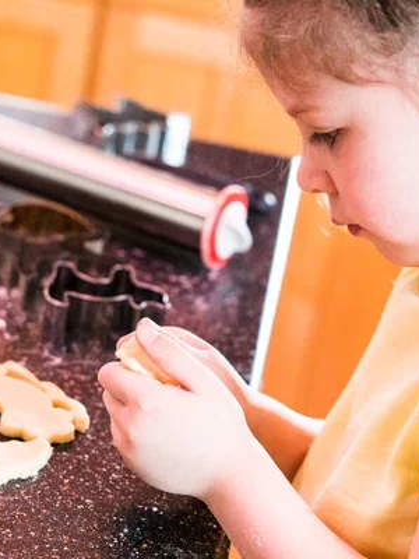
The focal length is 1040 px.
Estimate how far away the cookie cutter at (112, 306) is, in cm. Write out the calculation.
Edges: (40, 306), (170, 306)
Actual size across the view ≈ 12.3 cm
Size in the image = 170 - 40 = 130 px
Distance from the camera = focal length × actual size / size in the image = 1040 × 12.3 / 130 = 98.4 cm
